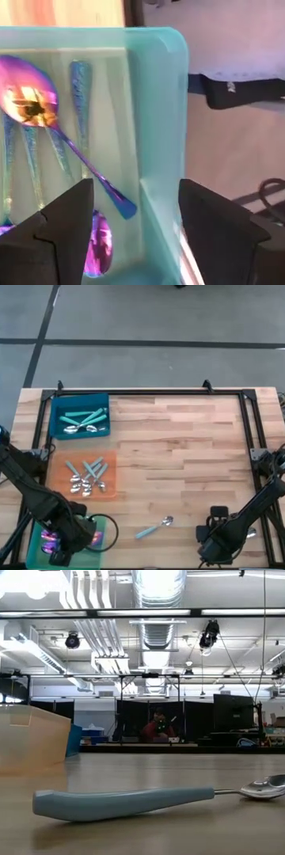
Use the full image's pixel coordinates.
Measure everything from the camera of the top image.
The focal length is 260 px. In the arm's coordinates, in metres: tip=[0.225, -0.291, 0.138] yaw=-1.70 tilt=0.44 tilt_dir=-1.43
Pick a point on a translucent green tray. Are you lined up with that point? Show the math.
Translucent green tray: at (163, 119)
Spot straight below the gripper: (61, 133)
Error right in the picture ≈ 0.094 m
Error up in the picture ≈ 0.010 m
Picture right, in the arm's axes = (cos(yaw), sin(yaw)) = (cos(-1.70), sin(-1.70)) = (-0.129, -0.992)
Picture up, in the arm's axes = (-sin(yaw), cos(yaw)) = (0.992, -0.129)
Move = error right · picture right + error up · picture up = 0.094 · (-0.129, -0.992) + 0.010 · (0.992, -0.129) = (-0.002, -0.095) m
New position = tip + move = (0.225, -0.291) + (-0.002, -0.095) = (0.223, -0.386) m
Length of the move = √((-0.002)² + (-0.095)²) = 0.095 m
Lined up (within 0.02 m)? 0.095 ≥ 0.02, so no
